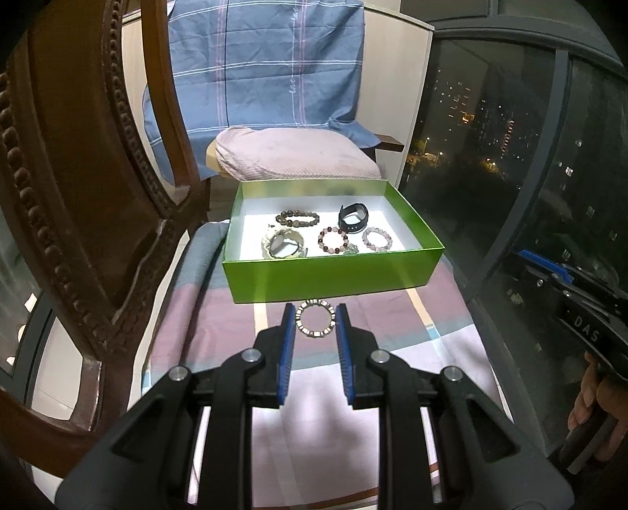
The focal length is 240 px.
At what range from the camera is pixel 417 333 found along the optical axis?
0.271m

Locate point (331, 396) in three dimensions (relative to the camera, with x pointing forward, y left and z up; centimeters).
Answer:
(20.9, -1.8, -14.7)

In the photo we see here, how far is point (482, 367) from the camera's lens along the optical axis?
0.224 m

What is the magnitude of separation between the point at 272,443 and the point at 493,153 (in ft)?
3.346

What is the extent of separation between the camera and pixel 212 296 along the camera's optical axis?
0.954 feet

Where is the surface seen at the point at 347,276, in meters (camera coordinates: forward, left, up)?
(0.285, -0.040, -0.032)

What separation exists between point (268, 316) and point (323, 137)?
1.747ft

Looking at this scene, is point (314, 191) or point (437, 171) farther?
point (437, 171)

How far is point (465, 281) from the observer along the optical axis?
2.819 feet

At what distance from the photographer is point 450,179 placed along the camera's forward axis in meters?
0.939

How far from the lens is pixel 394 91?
94.8 cm

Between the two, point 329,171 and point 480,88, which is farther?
point 480,88

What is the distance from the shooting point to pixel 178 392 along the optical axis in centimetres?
5.6

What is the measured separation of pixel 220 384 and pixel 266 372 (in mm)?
17

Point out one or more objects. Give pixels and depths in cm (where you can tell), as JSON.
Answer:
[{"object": "green box", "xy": [334, 277], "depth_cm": 28.1}, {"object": "pale pink bead bracelet", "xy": [377, 237]}, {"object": "dark brown bead bracelet", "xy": [297, 219]}, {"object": "pale watch", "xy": [283, 245], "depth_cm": 37.5}, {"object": "black band watch", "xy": [353, 218]}, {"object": "beaded metal bracelet", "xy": [316, 324]}]

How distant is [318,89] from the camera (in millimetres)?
875

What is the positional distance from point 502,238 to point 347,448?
2.632ft

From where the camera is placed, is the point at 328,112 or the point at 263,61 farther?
the point at 328,112
